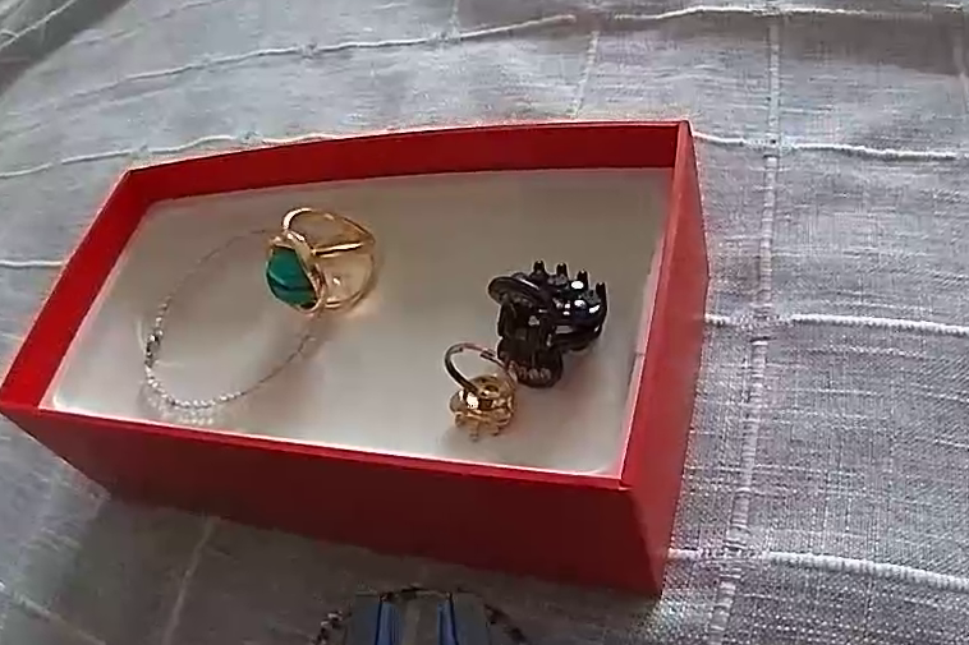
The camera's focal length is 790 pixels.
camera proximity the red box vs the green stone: red box
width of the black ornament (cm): 2.3
